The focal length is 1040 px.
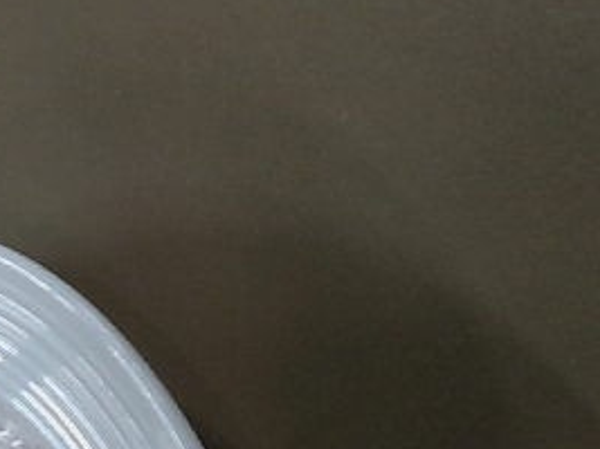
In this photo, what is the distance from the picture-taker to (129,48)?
9.31 inches

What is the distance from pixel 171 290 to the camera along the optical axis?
0.221 metres

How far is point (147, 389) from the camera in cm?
17.5

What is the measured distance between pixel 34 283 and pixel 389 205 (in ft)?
0.223

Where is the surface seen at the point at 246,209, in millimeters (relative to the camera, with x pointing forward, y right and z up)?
(214, -11, 3)

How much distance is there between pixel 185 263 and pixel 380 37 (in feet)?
0.203

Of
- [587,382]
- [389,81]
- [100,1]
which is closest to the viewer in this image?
[587,382]

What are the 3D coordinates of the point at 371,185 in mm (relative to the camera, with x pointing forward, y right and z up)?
(199, 13, 7)

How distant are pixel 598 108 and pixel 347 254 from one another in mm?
51

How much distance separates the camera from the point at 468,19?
193 millimetres

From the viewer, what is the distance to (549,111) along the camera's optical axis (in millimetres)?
183

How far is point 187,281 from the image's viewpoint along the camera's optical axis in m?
0.219

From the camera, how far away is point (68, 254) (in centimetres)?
23.9

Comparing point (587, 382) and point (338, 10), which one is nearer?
point (587, 382)

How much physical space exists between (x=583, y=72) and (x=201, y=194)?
0.080 metres

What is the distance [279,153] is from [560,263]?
60 mm

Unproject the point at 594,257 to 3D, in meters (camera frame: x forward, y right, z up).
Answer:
(0.176, 0.047, -0.005)

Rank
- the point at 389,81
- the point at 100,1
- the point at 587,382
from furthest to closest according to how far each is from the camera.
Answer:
the point at 100,1 → the point at 389,81 → the point at 587,382

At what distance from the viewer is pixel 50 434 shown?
0.189 m

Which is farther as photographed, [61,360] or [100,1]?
[100,1]

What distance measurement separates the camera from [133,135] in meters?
0.233

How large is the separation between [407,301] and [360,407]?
0.071ft
